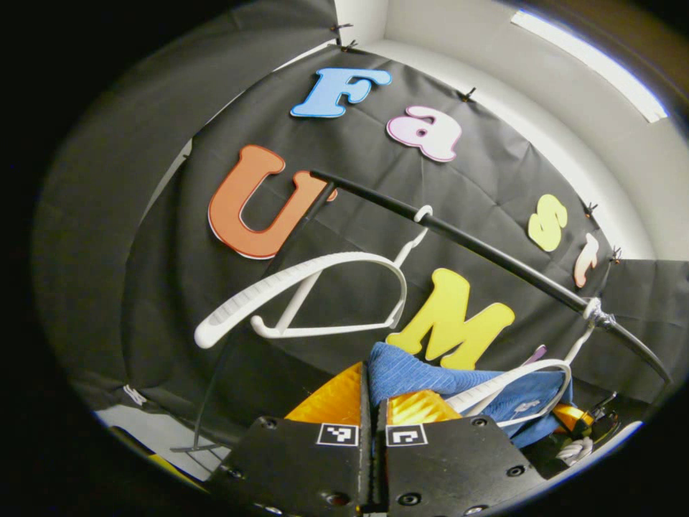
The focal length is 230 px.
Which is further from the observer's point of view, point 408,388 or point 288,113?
point 288,113

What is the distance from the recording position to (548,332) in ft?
1.63

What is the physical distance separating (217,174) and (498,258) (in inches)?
24.83

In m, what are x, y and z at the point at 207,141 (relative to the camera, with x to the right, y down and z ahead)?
(-0.396, -0.367, 0.477)

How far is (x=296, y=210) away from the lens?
515mm

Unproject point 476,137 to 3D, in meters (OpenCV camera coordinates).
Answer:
(0.398, -0.440, 0.538)

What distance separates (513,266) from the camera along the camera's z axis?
0.16m

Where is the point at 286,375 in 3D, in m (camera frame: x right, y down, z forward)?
(-0.158, 0.336, 0.505)

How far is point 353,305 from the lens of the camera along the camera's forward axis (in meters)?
0.52

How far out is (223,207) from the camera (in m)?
0.51

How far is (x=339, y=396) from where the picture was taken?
3.66 inches

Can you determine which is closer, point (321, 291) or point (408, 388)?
point (408, 388)

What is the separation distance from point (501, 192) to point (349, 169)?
44.9 cm

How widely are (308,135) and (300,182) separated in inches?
6.36

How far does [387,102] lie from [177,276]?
2.659ft

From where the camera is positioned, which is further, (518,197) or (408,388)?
(518,197)

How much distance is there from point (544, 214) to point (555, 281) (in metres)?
0.26

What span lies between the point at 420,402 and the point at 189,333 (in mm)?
683

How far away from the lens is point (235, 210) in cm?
50.8

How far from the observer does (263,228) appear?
52.3cm

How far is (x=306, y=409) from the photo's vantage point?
8.0cm
